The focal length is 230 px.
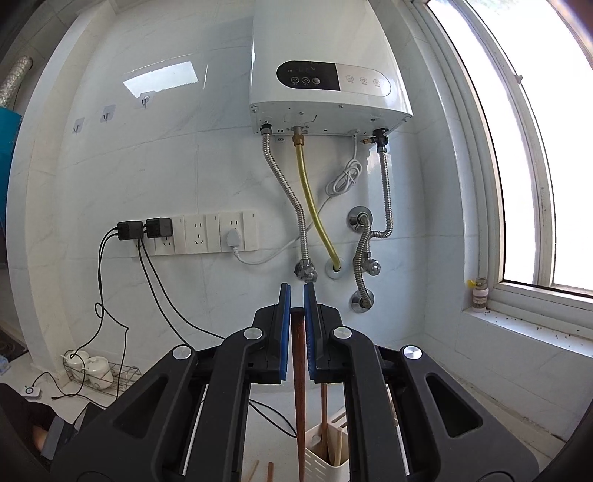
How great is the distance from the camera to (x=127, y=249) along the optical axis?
47.2cm

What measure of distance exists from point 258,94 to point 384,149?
0.311 metres

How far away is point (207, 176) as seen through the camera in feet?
1.628

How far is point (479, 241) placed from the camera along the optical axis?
0.429 m

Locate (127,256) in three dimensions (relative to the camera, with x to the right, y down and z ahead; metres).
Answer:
(-0.436, 0.058, 0.472)

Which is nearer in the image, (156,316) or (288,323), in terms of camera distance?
(288,323)

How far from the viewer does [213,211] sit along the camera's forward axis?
0.498 metres

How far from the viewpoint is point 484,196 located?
408mm

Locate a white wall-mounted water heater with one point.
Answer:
[326, 67]

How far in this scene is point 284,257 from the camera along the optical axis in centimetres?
52.2

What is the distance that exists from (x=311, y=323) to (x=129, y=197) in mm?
595

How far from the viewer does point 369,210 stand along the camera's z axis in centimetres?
53.9

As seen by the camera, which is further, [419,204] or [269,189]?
[419,204]

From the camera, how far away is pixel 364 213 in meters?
0.527

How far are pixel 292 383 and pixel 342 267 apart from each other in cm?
34.6

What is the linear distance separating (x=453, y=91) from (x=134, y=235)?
89.9 cm

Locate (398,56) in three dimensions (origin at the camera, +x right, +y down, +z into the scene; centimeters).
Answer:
(34.5, -59.4, 53.0)
